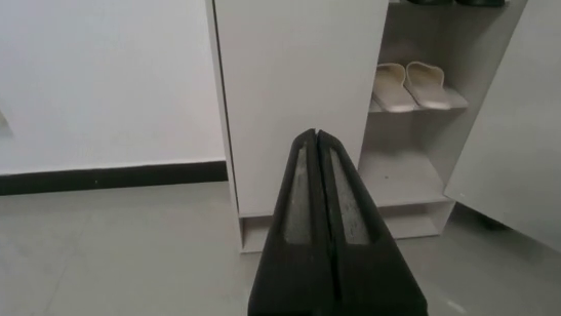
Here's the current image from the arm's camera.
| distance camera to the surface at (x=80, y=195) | 37 inches |
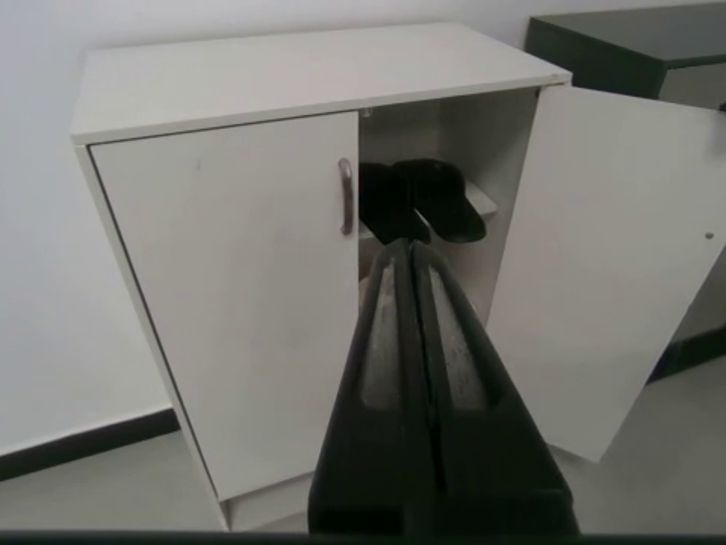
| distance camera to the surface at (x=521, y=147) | 26 inches |
